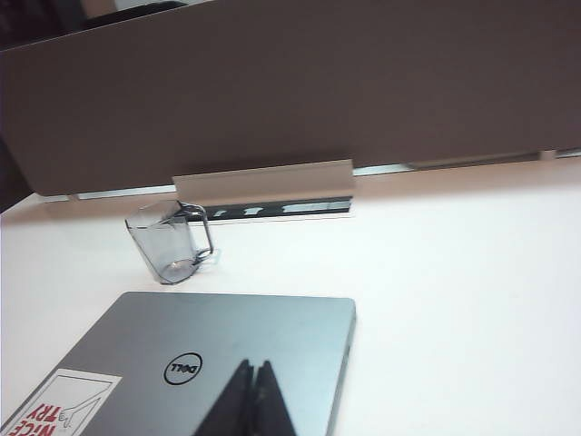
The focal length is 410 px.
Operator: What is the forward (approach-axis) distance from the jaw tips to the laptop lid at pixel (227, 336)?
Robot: 25.3 centimetres
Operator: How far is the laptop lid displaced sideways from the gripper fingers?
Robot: 7.1 centimetres to the left
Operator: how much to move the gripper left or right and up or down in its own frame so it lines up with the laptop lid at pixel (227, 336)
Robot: 7.1 centimetres to the left, 26.6 centimetres down
